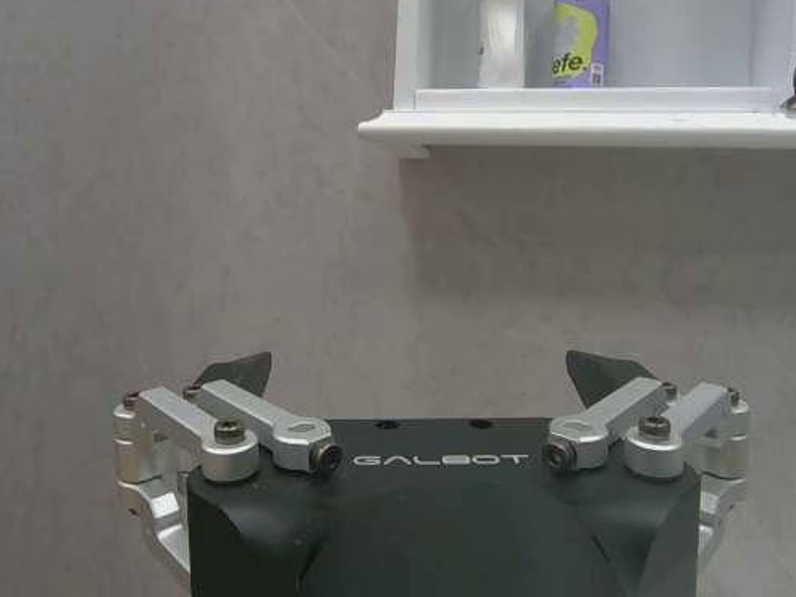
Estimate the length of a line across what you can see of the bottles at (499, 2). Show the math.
True size ≈ 3.3 cm
Endpoints: (481, 2), (523, 2)
Apparent size = 523 − 481 = 42 px
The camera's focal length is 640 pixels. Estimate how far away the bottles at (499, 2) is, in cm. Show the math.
Distance from the camera = focal length × true size ÷ apparent size = 640 × 3.3 ÷ 42 = 50.3 cm
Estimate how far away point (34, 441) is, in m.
0.689
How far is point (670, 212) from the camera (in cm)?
53.3
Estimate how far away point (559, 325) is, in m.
0.553
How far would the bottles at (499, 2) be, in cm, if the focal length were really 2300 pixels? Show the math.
Distance from the camera = focal length × true size ÷ apparent size = 2300 × 3.3 ÷ 42 = 180.7 cm
